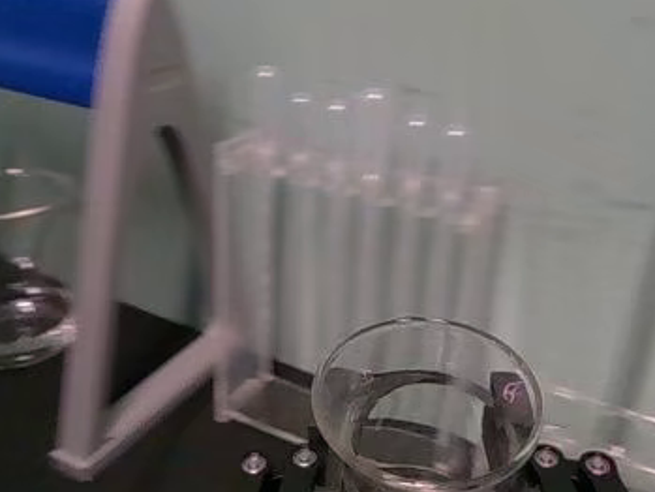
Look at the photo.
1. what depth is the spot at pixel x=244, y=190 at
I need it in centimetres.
44 centimetres
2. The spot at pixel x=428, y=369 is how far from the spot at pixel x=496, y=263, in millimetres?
286 millimetres
